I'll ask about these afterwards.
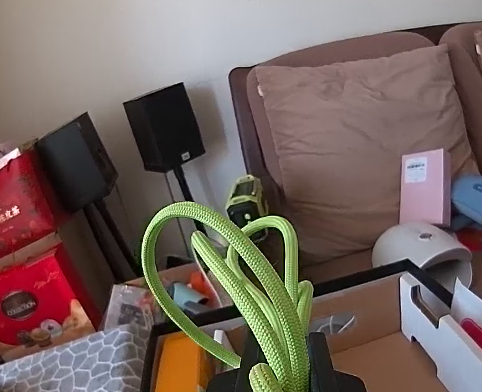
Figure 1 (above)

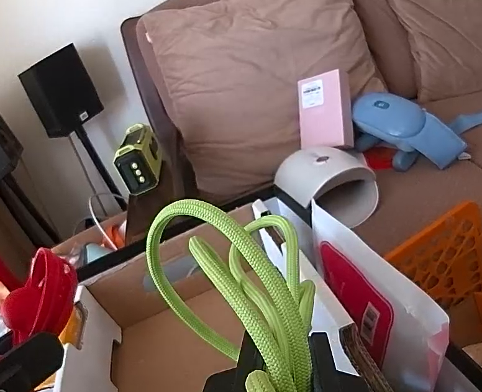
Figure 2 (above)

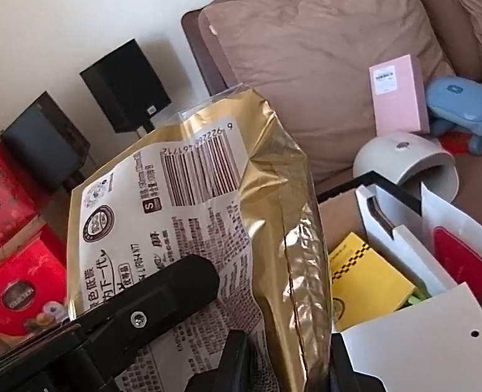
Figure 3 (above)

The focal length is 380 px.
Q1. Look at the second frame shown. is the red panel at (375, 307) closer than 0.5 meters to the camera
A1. Yes

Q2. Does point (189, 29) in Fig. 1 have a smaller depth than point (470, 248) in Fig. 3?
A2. No

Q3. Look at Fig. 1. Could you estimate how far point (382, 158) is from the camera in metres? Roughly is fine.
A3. About 0.87 meters

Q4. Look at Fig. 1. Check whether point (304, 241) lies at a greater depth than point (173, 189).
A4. No

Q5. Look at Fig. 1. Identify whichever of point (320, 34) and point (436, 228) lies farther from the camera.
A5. Point (320, 34)

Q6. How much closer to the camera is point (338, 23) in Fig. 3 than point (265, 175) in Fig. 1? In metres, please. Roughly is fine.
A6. 0.31 meters

